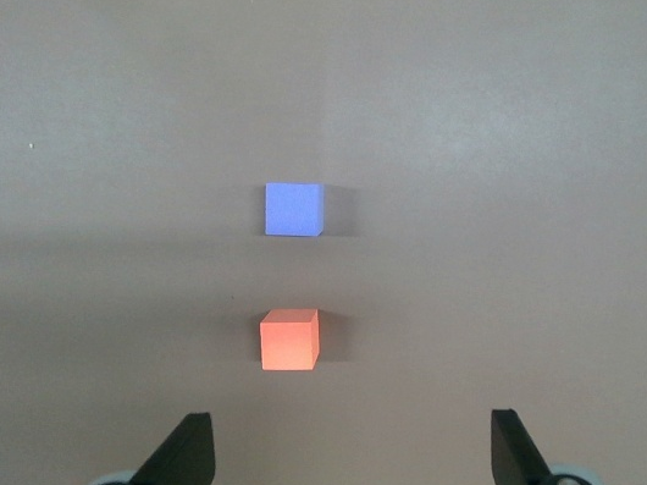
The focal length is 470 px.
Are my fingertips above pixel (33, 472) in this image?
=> Yes.
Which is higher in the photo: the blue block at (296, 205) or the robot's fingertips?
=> The blue block at (296, 205).
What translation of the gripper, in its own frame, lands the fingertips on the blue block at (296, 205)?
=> 8.6 cm left, 6.3 cm up and 39.0 cm forward.
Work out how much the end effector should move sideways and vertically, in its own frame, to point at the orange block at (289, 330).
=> 9.9 cm left and 8.7 cm down.
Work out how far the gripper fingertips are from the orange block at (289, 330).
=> 42.0 cm.
